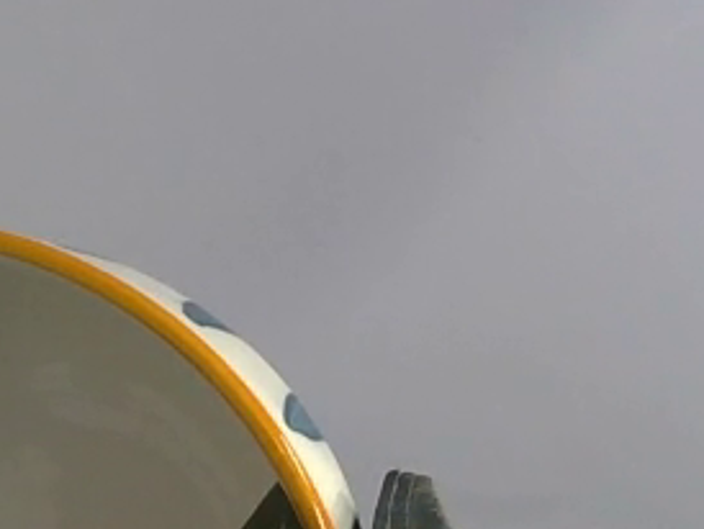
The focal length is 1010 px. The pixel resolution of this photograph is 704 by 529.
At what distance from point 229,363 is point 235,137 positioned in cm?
59.5

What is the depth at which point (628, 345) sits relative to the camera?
0.713 m

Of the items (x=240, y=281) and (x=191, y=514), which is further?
(x=240, y=281)

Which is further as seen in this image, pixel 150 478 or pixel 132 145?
pixel 132 145

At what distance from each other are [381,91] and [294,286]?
148mm

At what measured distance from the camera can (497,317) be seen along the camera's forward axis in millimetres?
715

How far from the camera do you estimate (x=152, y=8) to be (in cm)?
70.2

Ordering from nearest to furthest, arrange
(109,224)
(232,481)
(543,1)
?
(232,481), (543,1), (109,224)

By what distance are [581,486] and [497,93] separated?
29.3 centimetres

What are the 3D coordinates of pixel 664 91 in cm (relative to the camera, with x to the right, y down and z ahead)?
(21.0, -11.6, 68.1)

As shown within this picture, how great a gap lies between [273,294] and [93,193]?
0.472 feet

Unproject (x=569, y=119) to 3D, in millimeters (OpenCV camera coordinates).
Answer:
(147, -97, 688)

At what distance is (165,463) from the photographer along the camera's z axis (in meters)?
0.159

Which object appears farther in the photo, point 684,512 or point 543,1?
point 684,512

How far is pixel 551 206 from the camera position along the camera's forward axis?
0.699m

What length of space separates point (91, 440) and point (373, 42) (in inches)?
21.94

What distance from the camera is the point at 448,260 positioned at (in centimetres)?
71.0

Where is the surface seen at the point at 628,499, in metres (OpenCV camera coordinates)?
(0.208, 0.176, 0.735)

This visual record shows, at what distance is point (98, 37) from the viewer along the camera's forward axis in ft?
2.325

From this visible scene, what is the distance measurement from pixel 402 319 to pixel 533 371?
0.102 meters

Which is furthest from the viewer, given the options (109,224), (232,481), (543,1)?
(109,224)

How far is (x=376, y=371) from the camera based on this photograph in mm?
728

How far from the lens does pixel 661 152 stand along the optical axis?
688 millimetres
